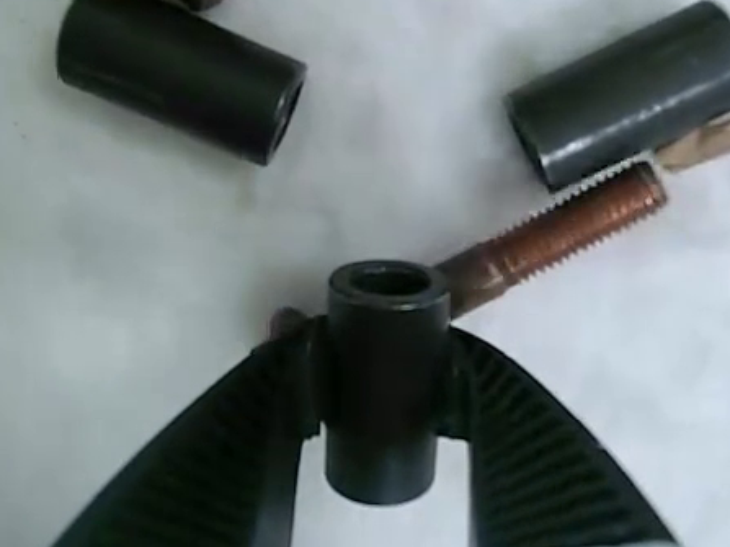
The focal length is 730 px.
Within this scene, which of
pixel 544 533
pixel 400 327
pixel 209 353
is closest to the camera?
pixel 544 533

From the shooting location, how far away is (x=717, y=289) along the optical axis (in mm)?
136

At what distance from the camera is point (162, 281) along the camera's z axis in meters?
0.14

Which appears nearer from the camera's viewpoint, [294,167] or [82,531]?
[82,531]

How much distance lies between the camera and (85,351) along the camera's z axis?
147mm

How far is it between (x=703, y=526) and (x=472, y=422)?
0.244 feet

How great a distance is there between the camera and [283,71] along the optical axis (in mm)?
119

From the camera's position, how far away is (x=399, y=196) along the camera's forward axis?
135 millimetres

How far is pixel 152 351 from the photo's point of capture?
14.6cm

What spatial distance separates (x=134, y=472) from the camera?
9.7 centimetres

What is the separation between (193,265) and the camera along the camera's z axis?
0.14 meters

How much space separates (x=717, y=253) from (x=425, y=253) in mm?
55

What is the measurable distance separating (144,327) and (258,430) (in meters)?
0.05

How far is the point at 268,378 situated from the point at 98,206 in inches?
1.98

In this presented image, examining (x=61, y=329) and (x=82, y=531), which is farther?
(x=61, y=329)

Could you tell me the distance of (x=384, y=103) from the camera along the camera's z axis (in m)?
0.13

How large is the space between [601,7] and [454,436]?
3.05 inches

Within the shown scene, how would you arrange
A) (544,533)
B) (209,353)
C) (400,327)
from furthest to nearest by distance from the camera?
(209,353), (400,327), (544,533)

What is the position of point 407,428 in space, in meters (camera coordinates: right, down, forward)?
(0.007, 0.025, 0.120)

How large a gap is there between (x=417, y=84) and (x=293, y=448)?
0.07m

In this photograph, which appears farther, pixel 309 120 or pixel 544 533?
pixel 309 120

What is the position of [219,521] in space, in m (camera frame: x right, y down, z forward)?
(-0.017, 0.029, 0.089)

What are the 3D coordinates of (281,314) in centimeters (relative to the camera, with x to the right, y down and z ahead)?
(-1.5, 0.8, 13.9)
